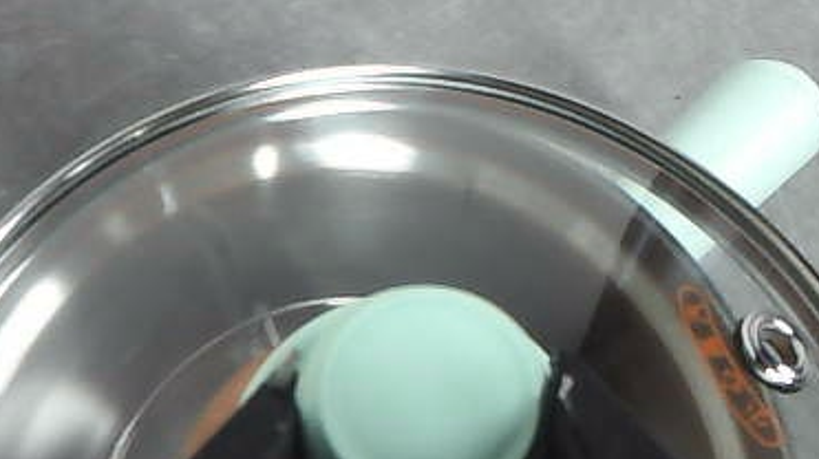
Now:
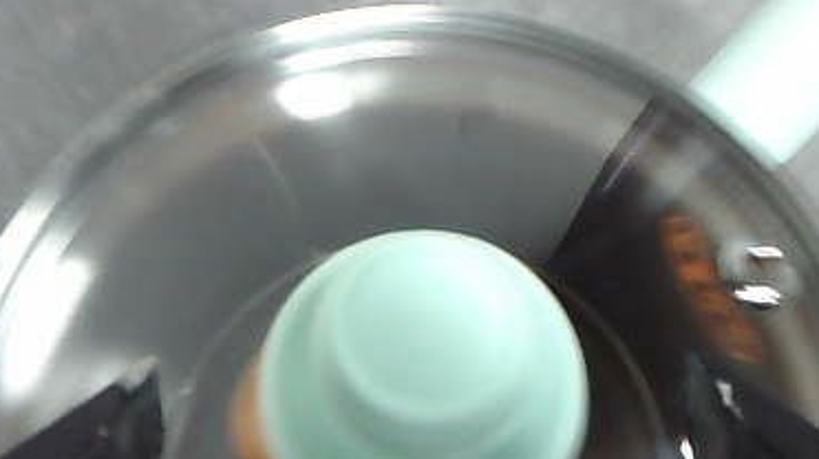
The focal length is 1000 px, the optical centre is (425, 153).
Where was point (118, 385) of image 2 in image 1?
on the gripper
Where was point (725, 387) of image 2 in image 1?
on the gripper
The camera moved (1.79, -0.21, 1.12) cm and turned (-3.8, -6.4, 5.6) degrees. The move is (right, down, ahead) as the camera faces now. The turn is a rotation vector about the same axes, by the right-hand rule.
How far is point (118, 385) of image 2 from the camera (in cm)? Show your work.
Match in image 1: it moves with the camera, so can't triangulate
Depth ≈ 11.4 cm
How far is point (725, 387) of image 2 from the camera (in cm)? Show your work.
Match in image 1: it moves with the camera, so can't triangulate
Depth ≈ 11.0 cm
